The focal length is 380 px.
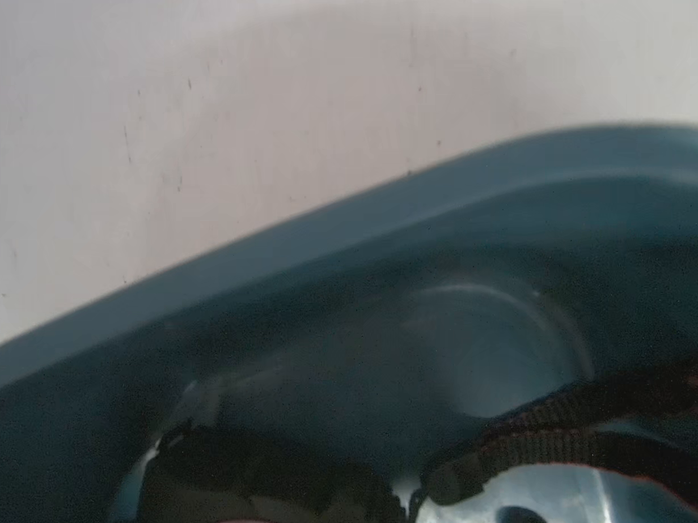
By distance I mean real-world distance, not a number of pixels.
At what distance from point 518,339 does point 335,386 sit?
54mm

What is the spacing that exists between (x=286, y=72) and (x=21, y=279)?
0.349 feet

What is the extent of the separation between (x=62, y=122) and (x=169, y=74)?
3.8 centimetres

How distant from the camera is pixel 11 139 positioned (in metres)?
0.112

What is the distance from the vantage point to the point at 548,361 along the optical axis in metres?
0.115

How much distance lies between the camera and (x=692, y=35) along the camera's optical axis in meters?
0.121

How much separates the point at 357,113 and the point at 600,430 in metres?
0.101

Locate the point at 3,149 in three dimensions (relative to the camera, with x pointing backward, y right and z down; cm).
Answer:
(-11.2, -11.3, -3.4)

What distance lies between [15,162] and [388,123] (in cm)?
11.9

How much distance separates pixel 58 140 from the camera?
0.371 ft

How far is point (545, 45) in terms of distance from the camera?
4.70 inches

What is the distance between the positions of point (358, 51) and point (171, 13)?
0.057m

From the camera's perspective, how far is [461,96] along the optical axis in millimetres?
118

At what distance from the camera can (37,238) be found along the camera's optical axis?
11.2cm

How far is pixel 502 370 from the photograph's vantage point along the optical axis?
0.382 ft

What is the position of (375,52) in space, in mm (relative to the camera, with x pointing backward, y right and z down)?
(-117, 6, -55)

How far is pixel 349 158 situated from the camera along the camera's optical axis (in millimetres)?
118

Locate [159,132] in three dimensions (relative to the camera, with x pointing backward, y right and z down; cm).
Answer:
(-11.5, -5.9, -3.7)
